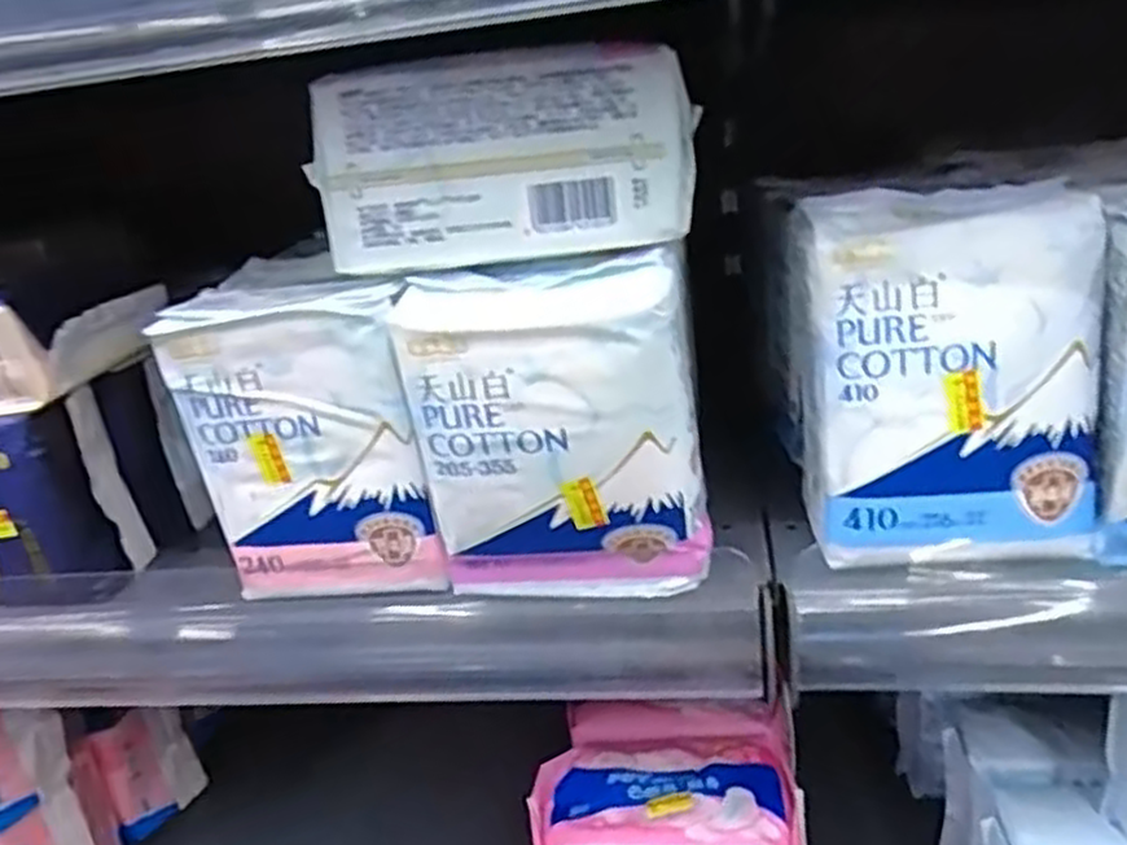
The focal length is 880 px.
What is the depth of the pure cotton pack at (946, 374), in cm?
32.0
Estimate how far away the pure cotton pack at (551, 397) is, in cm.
32.3
